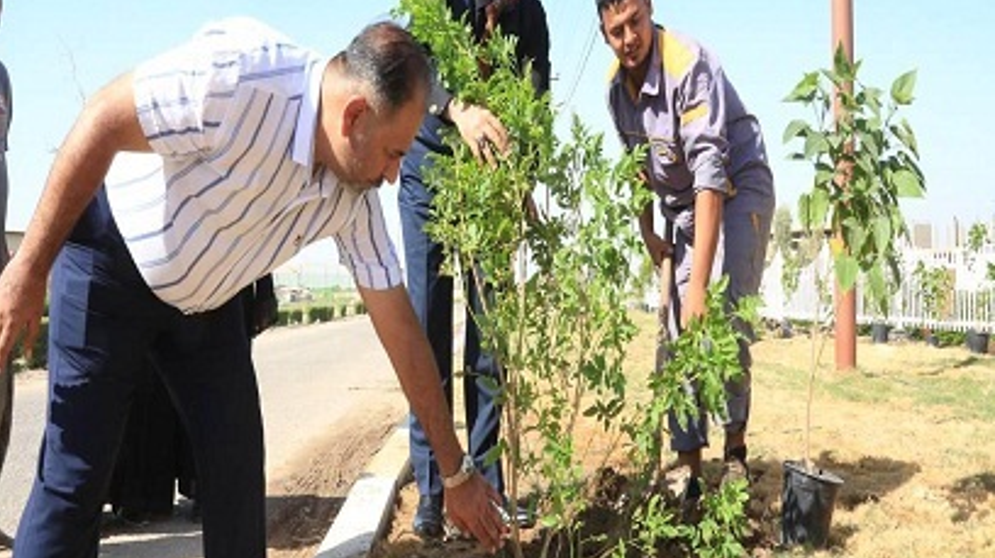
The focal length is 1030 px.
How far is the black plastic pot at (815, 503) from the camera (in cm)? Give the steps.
Opposite edges: (804, 461), (804, 547)
Real size ≈ 30.3 cm
Size in pixels = 547 - 461 = 86 px
Distance from the camera = focal length * real size / size in pixels = 1030 * 30.3 / 86 = 362.9 cm
